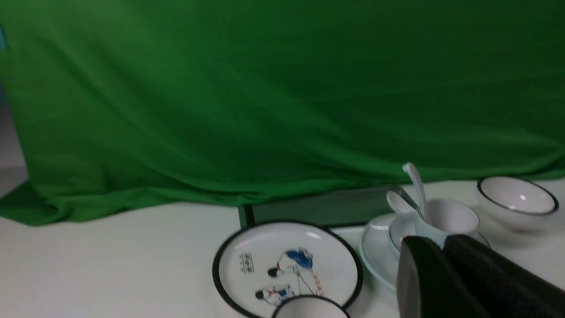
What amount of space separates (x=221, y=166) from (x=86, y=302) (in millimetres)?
278

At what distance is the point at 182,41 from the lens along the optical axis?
549mm

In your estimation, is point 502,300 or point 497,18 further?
point 497,18

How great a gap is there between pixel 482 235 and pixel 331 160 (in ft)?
0.853

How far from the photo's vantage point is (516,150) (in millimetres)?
748

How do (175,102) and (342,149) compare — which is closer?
(175,102)

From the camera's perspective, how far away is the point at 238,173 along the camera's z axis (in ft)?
2.202

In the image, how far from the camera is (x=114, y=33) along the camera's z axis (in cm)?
53.0

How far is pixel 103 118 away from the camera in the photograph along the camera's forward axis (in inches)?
23.31

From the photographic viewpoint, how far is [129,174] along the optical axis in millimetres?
643

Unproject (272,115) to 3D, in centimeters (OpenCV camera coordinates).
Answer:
(-1.9, -7.6, 62.9)

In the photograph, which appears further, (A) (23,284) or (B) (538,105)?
(B) (538,105)

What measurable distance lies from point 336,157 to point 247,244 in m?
0.224

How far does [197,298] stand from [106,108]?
0.306 meters

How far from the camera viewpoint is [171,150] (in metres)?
0.630

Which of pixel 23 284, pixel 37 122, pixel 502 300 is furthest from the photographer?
pixel 37 122

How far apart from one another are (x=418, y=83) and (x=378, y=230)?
248 mm

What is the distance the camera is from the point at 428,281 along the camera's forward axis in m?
0.094

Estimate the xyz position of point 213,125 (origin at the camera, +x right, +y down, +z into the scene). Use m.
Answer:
(-0.109, -0.060, 0.621)

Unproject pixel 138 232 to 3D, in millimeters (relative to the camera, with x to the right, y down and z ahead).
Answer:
(-214, 102, 589)

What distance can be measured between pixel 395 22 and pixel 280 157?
0.273 meters

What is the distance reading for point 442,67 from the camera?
2.091 ft

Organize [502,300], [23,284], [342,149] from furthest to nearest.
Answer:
[342,149], [23,284], [502,300]
